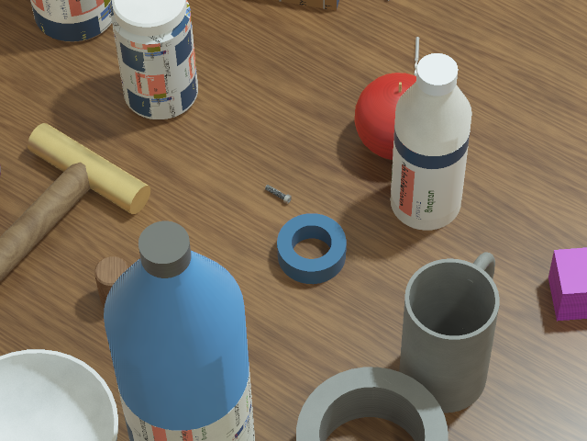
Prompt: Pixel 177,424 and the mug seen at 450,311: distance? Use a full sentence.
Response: Between pixel 177,424 and the mug seen at 450,311, the distance is 0.28 m.

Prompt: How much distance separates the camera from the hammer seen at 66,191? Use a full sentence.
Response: The hammer seen at 66,191 appears at a camera distance of 1.34 m.

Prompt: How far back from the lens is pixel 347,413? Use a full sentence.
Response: Looking through the camera, pixel 347,413 is about 1.23 m away.

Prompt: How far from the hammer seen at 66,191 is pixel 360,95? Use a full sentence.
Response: A string stretched from pixel 360,95 to the hammer seen at 66,191 would measure 0.25 m.

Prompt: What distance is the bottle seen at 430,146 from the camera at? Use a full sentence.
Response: From the viewpoint of this photo, the bottle seen at 430,146 is 1.24 m away.

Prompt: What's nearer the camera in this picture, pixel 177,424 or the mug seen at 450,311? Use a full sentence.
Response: Between pixel 177,424 and the mug seen at 450,311, the one that comes first in depth is pixel 177,424.

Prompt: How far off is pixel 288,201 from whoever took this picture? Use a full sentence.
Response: The camera is separated from pixel 288,201 by 1.35 m.

